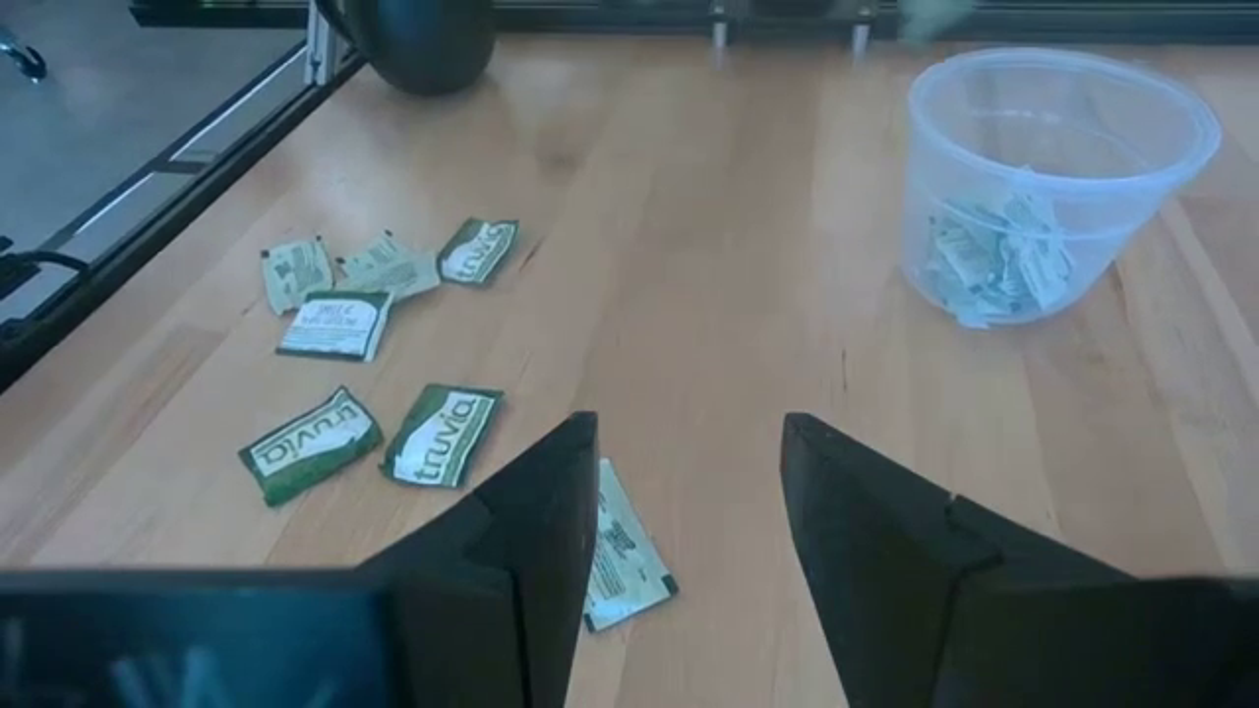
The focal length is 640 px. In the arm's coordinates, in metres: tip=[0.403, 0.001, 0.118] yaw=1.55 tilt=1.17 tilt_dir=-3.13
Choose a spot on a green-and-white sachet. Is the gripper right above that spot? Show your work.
Green-and-white sachet: at (453, 412)
Spot straight below the gripper: (686, 707)
Gap right in the picture ≈ -0.093 m
Gap up in the picture ≈ 0.116 m
Picture right, in the arm's axes = (cos(yaw), sin(yaw)) = (cos(1.55), sin(1.55)) = (0.021, 1.000)
Picture up, in the arm's axes = (-sin(yaw), cos(yaw)) = (-1.000, 0.021)
Move = gap right × picture right + gap up × picture up = -0.093 × (0.021, 1.000) + 0.116 × (-1.000, 0.021) = (-0.118, -0.091) m
Goal = tip + move = (0.403, 0.001) + (-0.118, -0.091) = (0.285, -0.090) m
Length of the move = √((-0.118)² + (-0.091)²) = 0.149 m
Lined up (within 0.02 m)? 0.149 ≥ 0.02, so no
